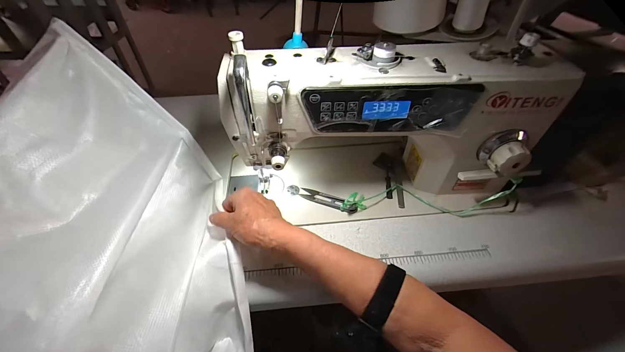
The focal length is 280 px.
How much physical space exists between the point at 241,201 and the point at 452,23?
23.36 inches

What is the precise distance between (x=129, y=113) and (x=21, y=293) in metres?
0.248

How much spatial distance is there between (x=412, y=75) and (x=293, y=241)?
0.232 meters

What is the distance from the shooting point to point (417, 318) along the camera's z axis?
10.54 inches

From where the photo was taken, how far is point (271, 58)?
0.334 metres

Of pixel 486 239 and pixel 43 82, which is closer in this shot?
pixel 43 82

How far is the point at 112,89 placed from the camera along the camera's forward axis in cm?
38.6

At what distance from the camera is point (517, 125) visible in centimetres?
35.9

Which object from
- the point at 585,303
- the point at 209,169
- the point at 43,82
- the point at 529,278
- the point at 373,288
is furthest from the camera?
the point at 585,303

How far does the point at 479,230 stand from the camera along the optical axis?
404 millimetres

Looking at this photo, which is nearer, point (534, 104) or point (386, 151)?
point (534, 104)

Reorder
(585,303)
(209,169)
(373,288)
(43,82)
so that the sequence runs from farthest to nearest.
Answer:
(585,303) > (209,169) > (43,82) > (373,288)

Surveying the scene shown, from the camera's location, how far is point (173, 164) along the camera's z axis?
1.493ft

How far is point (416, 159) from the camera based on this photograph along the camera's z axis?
449 mm

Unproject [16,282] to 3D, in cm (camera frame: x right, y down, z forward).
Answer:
(-27.1, 9.7, 25.5)

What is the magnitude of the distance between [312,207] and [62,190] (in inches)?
12.35

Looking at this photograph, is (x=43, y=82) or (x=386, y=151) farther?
(x=386, y=151)

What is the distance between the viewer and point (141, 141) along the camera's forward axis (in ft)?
1.356

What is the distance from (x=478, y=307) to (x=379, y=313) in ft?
1.613

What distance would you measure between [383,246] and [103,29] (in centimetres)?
177.9

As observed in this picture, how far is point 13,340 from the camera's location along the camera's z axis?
23.6 cm

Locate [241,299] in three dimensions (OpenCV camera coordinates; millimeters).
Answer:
(-87, 153, 344)

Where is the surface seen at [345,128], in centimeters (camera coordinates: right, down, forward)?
(4.1, -6.0, 35.1)
